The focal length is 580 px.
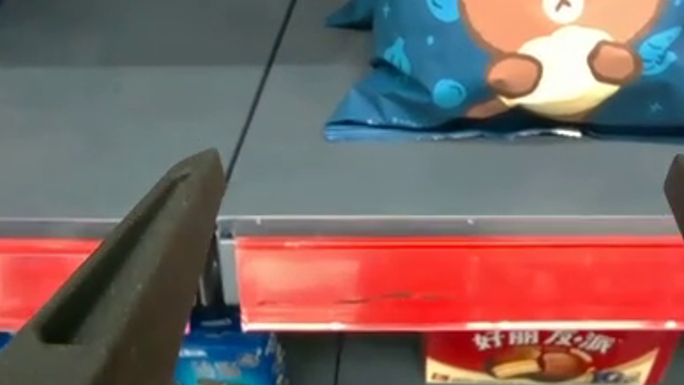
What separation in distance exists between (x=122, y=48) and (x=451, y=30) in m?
0.240

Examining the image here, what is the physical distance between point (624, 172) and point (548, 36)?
7.2 cm

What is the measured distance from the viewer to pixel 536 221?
0.232m

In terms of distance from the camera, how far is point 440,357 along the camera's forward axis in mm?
610

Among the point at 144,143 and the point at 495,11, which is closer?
the point at 495,11

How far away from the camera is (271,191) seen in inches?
10.24

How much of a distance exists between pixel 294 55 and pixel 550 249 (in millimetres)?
204

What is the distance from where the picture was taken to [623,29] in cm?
23.0

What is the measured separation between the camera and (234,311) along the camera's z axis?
0.264 metres

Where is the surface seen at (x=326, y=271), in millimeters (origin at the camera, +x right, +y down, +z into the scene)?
(-6, 33, 248)

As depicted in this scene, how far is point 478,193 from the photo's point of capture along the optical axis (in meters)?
0.247

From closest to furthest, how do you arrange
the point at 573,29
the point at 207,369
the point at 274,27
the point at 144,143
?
the point at 573,29 → the point at 144,143 → the point at 274,27 → the point at 207,369

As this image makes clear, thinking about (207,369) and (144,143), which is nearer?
(144,143)

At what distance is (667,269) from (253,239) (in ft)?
0.570

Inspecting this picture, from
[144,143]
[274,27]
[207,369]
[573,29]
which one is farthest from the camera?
[207,369]

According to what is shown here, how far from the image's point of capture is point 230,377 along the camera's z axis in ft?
1.878

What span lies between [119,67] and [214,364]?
12.17 inches

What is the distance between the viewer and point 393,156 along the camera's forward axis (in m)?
0.273

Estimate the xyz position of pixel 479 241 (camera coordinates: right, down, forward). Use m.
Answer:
(0.057, 0.020, 0.235)

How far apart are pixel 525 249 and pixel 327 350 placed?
468mm

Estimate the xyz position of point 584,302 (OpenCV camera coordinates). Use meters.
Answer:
(0.103, 0.047, 0.236)

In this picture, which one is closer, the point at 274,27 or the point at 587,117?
the point at 587,117

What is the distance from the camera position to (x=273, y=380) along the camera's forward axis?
0.578 metres
